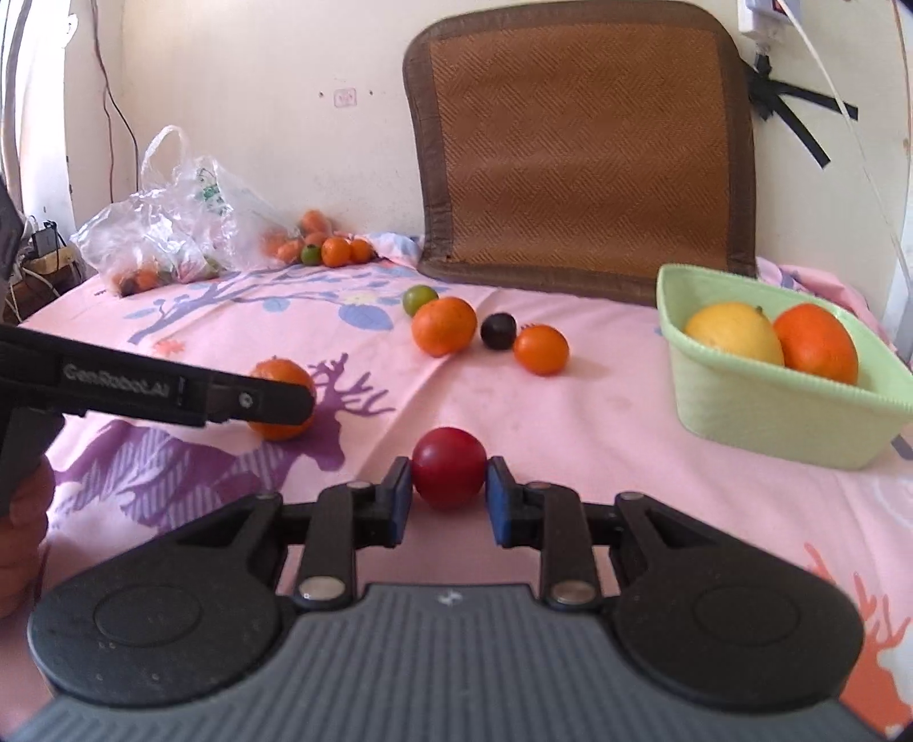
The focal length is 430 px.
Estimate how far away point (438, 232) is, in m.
0.49
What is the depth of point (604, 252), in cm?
42.6
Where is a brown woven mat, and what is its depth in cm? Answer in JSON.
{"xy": [582, 137], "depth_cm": 38.1}
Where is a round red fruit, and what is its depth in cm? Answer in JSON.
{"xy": [449, 467], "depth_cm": 13.1}
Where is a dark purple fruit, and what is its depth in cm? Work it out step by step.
Location: (499, 331)
Edges: (498, 312), (498, 351)
Apparent span = 351 - 312 = 39 px
Real span ≈ 2.5 cm
Depth = focal length · real span / apparent span = 430 · 2.5 / 39 = 27.6 cm
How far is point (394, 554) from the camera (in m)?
0.14
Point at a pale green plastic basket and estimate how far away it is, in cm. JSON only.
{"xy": [764, 411], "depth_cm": 15.1}
